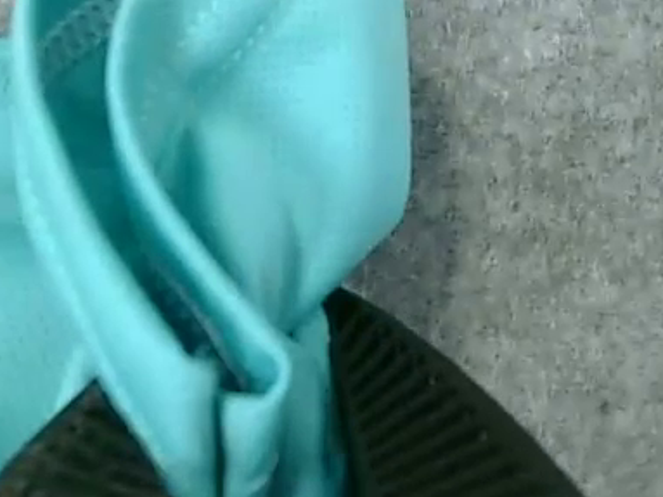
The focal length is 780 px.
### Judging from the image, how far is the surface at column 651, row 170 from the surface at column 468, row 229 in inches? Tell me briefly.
~1.6 in

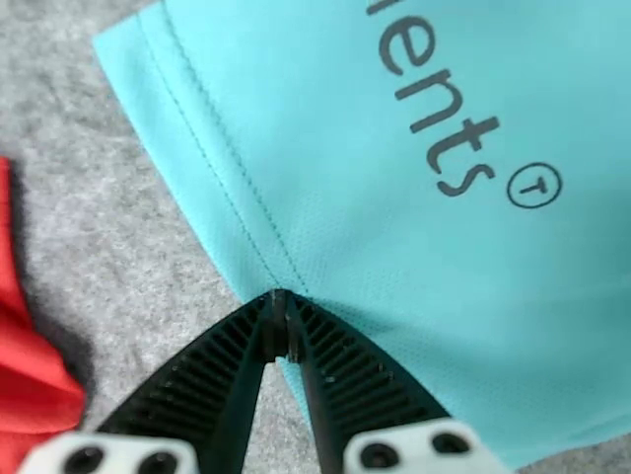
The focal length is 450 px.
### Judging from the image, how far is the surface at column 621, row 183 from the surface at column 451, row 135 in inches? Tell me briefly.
~1.7 in

